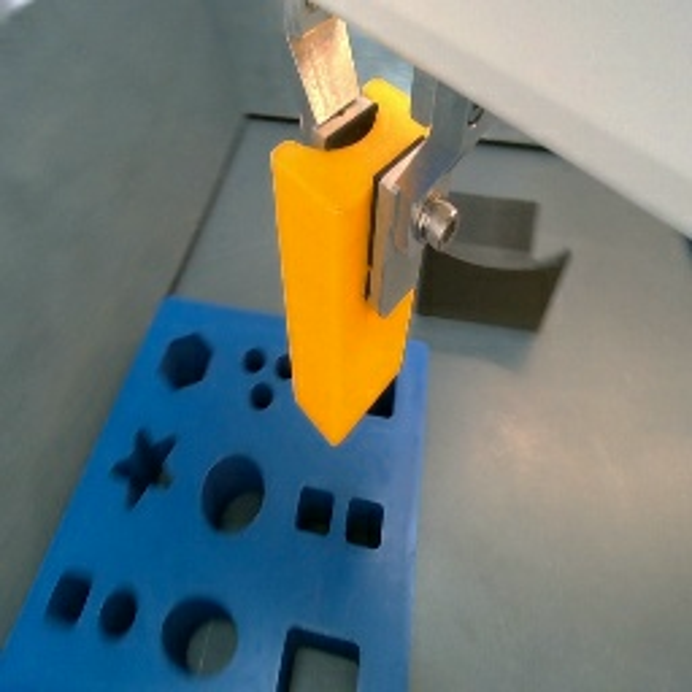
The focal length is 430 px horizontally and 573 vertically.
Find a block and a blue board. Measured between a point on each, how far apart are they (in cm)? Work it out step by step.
Block: pixel (344, 355), depth: about 15.5 cm
Blue board: pixel (209, 539), depth: about 26.9 cm
Offset in the image plane: about 12.3 cm
Depth offset = 26.9 - 15.5 = 11.4 cm
Distance = sqrt(offset in the image plane^2 + depth offset^2) = sqrt(12.3^2 + 11.4^2) = 16.8 cm
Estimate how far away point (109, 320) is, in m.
0.374
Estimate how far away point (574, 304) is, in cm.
41.9
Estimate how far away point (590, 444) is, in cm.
34.9
